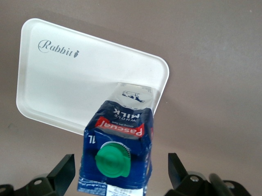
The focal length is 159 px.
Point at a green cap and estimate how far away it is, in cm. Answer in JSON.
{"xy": [112, 162], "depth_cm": 13.8}
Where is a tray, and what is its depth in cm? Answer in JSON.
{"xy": [89, 81], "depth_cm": 33.8}
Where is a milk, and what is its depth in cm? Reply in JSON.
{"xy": [118, 143], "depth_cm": 14.1}
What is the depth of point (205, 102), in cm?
33.7
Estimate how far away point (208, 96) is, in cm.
33.3
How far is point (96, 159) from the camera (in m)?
0.141
